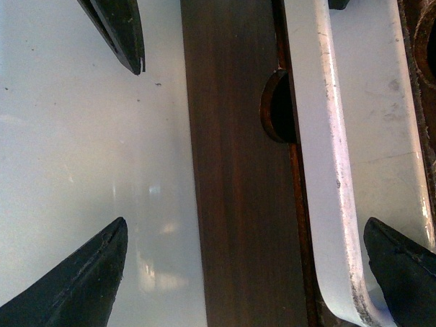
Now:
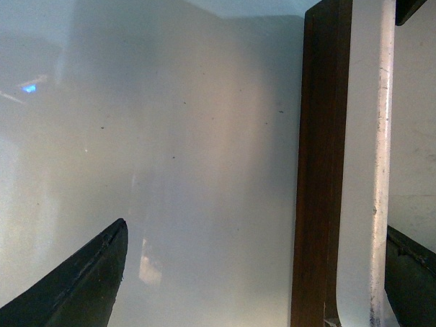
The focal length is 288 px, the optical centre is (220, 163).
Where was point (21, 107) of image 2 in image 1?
out of view
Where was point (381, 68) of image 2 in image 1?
moved
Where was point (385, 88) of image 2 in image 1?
moved
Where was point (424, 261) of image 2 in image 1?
on the gripper
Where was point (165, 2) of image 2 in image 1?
out of view
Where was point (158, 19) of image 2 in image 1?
out of view
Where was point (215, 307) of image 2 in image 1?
hidden
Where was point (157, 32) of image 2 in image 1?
out of view
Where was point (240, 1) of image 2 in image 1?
out of view
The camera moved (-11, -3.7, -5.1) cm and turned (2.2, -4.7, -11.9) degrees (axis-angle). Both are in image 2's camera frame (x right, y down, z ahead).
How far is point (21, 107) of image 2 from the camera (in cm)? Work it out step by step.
In image 1: out of view, so can't triangulate
Estimated depth ~ 18.2 cm
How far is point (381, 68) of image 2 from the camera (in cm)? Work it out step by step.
In image 1: it moved, so can't triangulate
Estimated depth ~ 8.5 cm
